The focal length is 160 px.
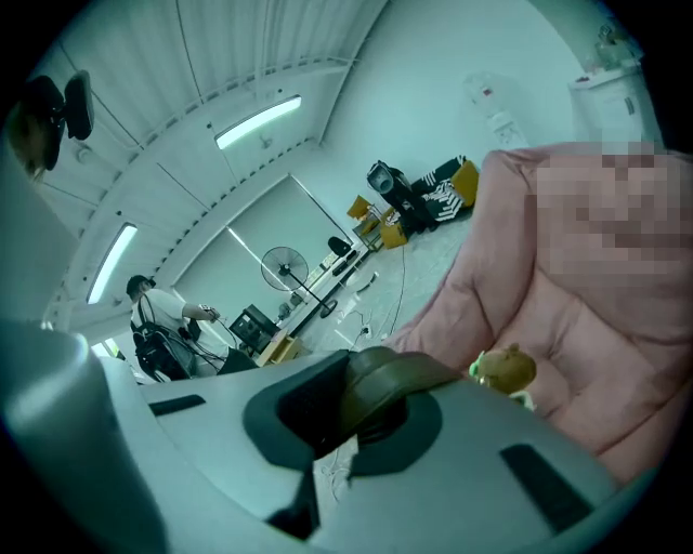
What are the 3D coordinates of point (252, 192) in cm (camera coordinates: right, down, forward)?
(-188.0, -163.9, 279.1)

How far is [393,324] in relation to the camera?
138.9cm

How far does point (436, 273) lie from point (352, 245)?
7.814ft

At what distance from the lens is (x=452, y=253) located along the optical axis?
1470 mm

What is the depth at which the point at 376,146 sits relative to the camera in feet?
7.725

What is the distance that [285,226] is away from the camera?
125.76 inches

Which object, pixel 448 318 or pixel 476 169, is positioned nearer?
pixel 448 318

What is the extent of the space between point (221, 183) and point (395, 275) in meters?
3.161

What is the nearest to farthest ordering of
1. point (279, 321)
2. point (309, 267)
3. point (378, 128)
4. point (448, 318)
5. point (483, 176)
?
1. point (483, 176)
2. point (448, 318)
3. point (378, 128)
4. point (279, 321)
5. point (309, 267)

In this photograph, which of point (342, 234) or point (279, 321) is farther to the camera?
point (342, 234)

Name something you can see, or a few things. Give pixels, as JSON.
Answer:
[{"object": "plush charm", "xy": [504, 371]}, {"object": "seat", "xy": [563, 291]}]

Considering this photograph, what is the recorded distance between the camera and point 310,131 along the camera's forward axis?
277.3cm

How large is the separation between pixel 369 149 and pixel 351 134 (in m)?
0.468

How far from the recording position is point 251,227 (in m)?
2.955

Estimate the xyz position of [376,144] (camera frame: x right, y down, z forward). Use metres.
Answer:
(0.492, -2.204, 2.322)

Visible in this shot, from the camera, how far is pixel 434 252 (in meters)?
1.737

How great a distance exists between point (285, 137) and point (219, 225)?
2.088m

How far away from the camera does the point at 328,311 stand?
9.049 feet
